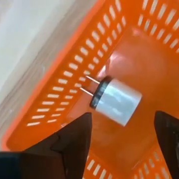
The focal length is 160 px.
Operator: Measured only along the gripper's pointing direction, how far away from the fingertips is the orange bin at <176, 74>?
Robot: 2.0 inches
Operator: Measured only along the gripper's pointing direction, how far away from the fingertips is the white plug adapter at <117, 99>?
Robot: 0.8 inches
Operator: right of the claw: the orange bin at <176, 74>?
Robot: yep
